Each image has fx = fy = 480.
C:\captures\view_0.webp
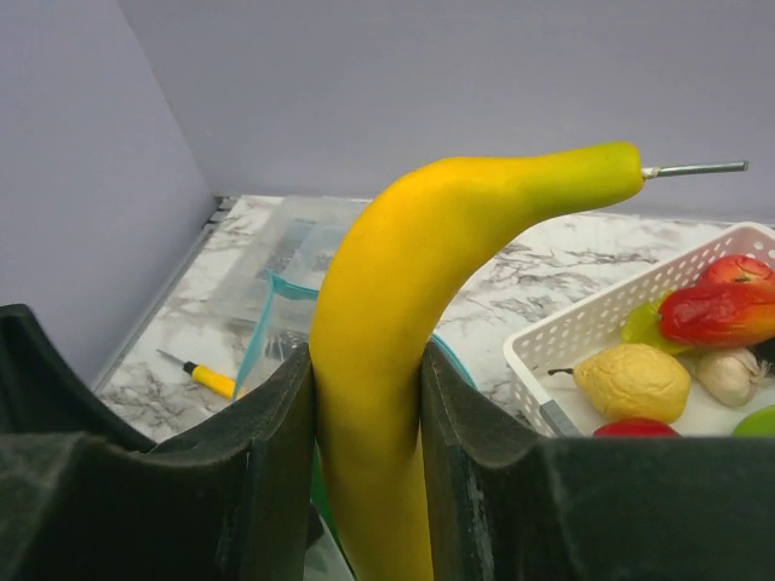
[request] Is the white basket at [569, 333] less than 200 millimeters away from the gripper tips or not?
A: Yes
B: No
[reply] B
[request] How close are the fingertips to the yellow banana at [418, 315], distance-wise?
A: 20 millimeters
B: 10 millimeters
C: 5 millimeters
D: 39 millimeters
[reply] D
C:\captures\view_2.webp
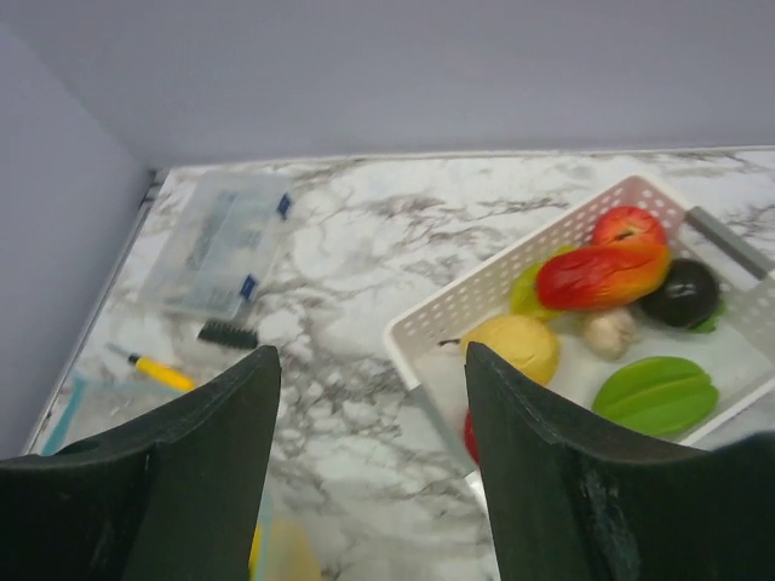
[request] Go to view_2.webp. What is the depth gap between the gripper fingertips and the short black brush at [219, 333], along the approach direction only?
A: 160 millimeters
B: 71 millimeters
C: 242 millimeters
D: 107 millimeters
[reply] C
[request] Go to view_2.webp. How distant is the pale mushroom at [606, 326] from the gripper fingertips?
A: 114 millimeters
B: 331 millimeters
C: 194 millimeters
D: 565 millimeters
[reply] B
